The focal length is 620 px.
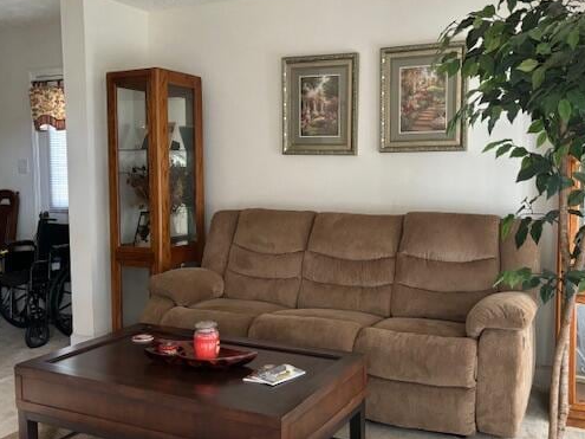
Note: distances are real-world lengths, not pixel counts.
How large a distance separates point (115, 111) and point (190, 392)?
2.50 metres

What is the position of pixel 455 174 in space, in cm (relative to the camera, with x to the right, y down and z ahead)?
(95, -26, 362)

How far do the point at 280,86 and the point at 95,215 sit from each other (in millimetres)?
1504

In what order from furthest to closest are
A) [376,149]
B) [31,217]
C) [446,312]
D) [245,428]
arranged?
1. [31,217]
2. [376,149]
3. [446,312]
4. [245,428]

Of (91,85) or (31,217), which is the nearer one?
(91,85)

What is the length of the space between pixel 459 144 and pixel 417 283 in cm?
87

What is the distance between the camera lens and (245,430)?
75.5 inches

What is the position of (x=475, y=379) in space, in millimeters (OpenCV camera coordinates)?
(801, 698, 2710)

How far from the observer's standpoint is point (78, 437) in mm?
2839

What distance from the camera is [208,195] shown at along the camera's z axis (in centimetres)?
446

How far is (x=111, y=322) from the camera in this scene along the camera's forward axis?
14.1 ft

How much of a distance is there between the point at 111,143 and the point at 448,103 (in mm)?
2145

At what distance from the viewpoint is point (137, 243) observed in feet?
13.6

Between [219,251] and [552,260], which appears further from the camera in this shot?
[219,251]

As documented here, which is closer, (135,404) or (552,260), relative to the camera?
(135,404)

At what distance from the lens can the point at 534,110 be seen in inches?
67.6

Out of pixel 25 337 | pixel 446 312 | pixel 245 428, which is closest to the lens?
pixel 245 428

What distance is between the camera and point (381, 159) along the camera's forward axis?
3.83 metres

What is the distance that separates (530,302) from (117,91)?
282cm

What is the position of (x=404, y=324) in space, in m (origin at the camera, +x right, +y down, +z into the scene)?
(0.55, 0.52, 3.05)

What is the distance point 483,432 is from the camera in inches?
109

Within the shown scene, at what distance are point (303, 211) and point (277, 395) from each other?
6.46ft

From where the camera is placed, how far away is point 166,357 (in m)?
2.39
